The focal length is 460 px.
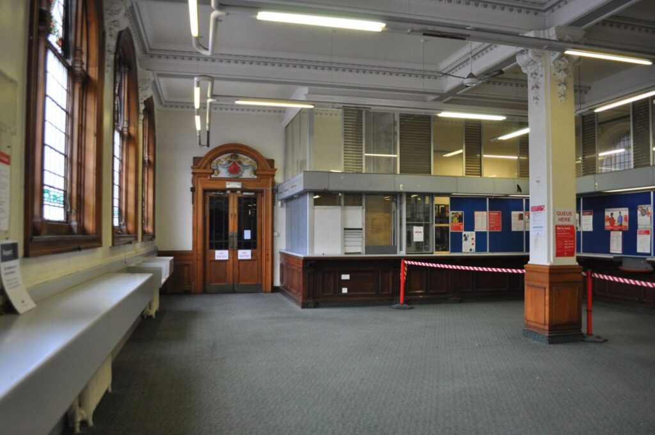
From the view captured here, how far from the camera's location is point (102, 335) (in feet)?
7.86

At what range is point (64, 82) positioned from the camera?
4008 mm

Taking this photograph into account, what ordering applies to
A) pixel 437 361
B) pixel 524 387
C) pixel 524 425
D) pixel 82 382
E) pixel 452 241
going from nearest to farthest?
1. pixel 82 382
2. pixel 524 425
3. pixel 524 387
4. pixel 437 361
5. pixel 452 241

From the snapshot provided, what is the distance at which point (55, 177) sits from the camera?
148 inches

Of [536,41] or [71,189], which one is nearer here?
[71,189]

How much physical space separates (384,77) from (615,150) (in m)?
4.48

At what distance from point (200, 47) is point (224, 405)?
10.6ft

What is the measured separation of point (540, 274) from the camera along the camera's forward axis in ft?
18.8

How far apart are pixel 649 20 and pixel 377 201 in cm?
489

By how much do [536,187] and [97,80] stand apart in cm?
523

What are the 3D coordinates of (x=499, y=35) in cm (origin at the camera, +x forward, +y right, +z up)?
(480, 182, 192)

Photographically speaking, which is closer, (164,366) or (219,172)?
(164,366)

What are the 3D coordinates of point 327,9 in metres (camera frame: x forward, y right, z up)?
(4.30, 0.00, 1.97)

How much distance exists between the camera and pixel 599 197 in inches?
343

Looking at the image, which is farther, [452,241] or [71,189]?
[452,241]

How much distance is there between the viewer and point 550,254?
5.65m

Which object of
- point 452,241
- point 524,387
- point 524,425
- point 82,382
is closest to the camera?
point 82,382

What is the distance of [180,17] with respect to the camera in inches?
254

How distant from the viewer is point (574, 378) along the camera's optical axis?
430cm

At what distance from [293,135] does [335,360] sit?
19.0ft

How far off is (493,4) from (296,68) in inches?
132

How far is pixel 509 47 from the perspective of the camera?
260 inches

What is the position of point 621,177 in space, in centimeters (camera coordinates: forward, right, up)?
(784, 506, 69)
